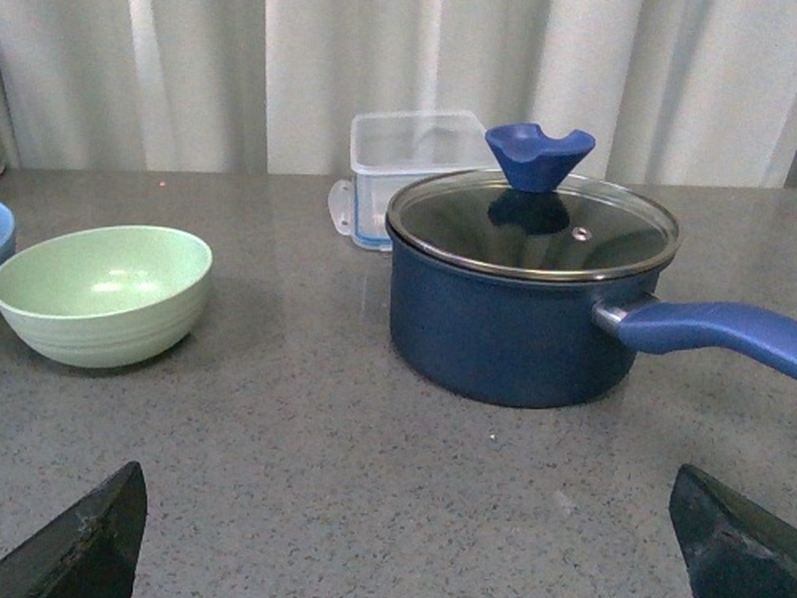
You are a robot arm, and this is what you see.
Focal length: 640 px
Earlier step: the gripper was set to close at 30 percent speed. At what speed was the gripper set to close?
30 percent
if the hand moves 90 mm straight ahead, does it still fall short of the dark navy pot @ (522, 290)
Yep
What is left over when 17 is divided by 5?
The remainder is 2.
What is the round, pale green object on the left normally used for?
Holding or serving food
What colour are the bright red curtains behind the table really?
White
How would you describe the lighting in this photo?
Soft and fairly dim
